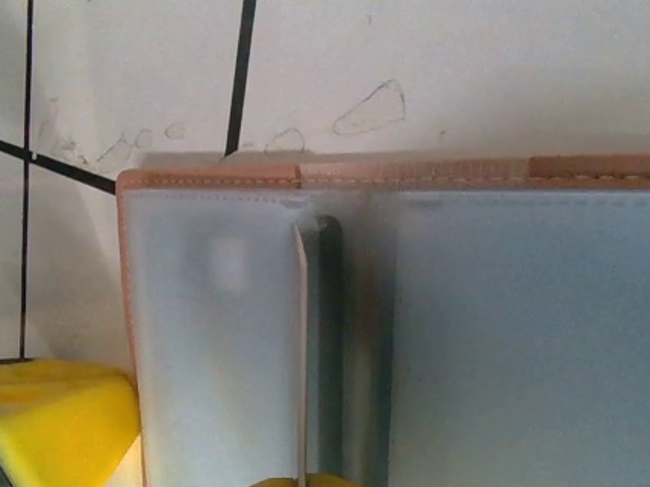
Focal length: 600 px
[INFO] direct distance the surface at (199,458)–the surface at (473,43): 4.3 inches
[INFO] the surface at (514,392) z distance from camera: 3.7 inches
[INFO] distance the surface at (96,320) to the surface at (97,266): 0.7 inches
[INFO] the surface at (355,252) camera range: 4.5 inches
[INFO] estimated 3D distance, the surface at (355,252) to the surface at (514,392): 1.5 inches
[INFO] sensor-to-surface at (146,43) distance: 5.8 inches
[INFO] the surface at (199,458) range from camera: 5.6 inches
